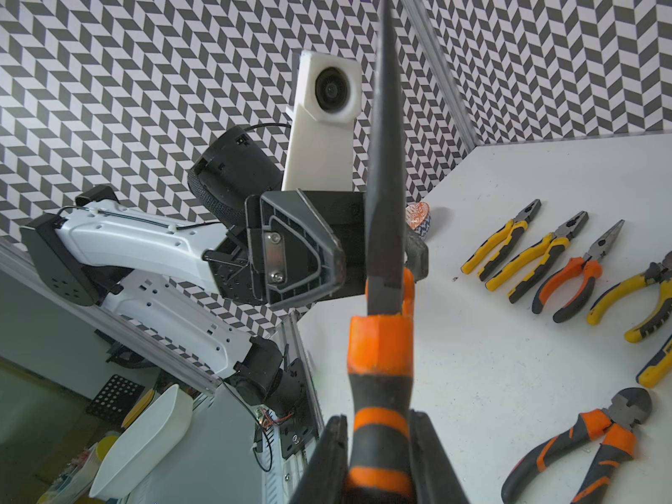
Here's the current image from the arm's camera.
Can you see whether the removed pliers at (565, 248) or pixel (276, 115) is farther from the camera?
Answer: pixel (276, 115)
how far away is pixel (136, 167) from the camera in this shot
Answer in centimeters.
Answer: 63.5 cm
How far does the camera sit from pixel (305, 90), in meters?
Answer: 0.173 m
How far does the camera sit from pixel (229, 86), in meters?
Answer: 0.629 m
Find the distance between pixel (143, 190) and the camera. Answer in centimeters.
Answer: 64.9 cm
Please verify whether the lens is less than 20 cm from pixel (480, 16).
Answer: no
